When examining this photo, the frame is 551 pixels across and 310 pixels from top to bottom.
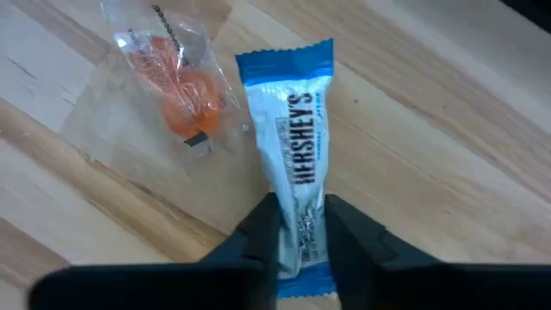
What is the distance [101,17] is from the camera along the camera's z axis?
0.110 meters

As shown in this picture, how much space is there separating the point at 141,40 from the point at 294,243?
3.76 inches

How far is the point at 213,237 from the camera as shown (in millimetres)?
114

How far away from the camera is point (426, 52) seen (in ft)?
0.349

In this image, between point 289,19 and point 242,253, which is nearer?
point 242,253

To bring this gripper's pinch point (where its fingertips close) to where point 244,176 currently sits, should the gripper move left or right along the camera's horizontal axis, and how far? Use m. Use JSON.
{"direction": "left", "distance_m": 0.024}

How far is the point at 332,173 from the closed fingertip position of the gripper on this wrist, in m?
0.017

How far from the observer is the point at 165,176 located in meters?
0.113

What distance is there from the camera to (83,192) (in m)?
0.115

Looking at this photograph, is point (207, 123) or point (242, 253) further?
point (207, 123)

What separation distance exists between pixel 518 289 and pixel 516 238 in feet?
0.326

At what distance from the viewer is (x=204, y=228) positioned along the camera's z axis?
114 millimetres

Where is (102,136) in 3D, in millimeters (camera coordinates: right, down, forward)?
(-72, -9, 113)

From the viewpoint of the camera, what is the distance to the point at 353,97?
0.356 feet

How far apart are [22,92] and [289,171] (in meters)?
0.114

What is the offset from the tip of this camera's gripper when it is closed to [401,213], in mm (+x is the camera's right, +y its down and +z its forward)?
(39, 3, 2)

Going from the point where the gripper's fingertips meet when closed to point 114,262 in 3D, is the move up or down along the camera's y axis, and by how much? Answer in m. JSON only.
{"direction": "down", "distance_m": 0.025}

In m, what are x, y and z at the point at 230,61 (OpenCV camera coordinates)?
(-0.019, -0.037, 0.108)

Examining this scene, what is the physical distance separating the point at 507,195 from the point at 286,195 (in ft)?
0.293

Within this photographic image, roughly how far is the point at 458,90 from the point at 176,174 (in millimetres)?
116

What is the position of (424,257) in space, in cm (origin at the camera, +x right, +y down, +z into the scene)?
(3.2, 2.2, 6.1)

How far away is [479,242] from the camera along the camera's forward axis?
111 mm

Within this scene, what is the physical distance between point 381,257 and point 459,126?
2.97 inches

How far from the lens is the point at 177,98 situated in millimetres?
107

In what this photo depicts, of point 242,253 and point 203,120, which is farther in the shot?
point 203,120
